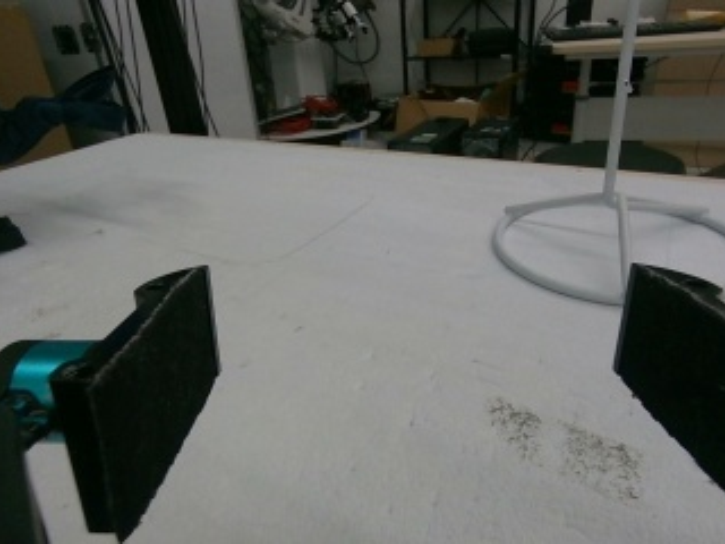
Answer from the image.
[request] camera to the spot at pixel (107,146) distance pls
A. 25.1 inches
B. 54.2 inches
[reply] A. 25.1 inches
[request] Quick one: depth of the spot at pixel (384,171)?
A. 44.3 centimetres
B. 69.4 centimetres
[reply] A. 44.3 centimetres
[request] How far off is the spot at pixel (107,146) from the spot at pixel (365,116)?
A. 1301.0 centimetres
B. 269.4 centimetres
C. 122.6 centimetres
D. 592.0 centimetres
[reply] B. 269.4 centimetres
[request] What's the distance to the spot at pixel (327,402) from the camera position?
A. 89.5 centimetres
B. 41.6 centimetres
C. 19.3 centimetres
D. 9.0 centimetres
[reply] C. 19.3 centimetres
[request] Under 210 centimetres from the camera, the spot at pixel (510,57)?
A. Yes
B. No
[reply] B. No
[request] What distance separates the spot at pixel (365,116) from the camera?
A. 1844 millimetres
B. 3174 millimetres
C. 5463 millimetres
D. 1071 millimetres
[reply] B. 3174 millimetres
